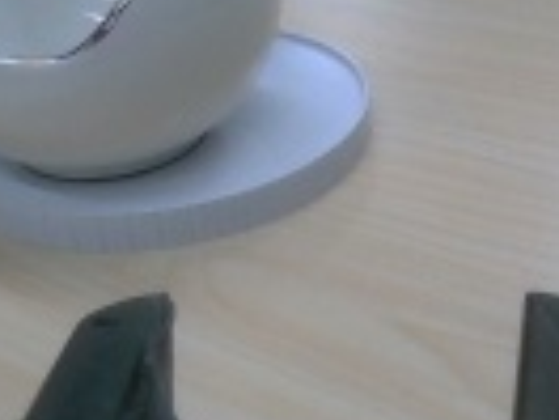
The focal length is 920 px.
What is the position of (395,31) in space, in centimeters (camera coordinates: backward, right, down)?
(-46.1, 5.6, -8.6)

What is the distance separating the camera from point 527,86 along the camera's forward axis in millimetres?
397

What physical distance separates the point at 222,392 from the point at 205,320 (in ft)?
0.11

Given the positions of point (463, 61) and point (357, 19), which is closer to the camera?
point (463, 61)

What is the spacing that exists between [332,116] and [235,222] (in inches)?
2.60

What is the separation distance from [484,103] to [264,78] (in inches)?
3.59

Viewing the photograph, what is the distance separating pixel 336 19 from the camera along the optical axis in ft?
1.58

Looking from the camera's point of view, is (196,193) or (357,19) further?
(357,19)

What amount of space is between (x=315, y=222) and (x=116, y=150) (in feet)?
0.23

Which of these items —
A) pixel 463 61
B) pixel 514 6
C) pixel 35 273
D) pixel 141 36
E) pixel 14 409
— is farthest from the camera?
pixel 514 6

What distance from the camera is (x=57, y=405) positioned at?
78 mm

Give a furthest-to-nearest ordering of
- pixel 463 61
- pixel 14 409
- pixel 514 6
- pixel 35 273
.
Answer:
pixel 514 6 → pixel 463 61 → pixel 35 273 → pixel 14 409

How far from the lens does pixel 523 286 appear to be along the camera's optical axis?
279 mm

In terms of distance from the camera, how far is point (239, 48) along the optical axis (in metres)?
0.30

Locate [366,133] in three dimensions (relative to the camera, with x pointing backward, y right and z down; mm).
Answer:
(-360, 33, -29)

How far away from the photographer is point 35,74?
27.6cm

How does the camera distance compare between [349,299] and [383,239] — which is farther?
[383,239]

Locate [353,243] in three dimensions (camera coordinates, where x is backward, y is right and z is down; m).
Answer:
(-0.306, 0.024, 0.012)

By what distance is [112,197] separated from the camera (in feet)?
1.04

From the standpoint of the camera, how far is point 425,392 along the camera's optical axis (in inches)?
9.58

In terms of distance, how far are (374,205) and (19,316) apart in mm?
126

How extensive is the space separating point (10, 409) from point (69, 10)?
0.565 feet

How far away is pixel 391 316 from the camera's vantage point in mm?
273
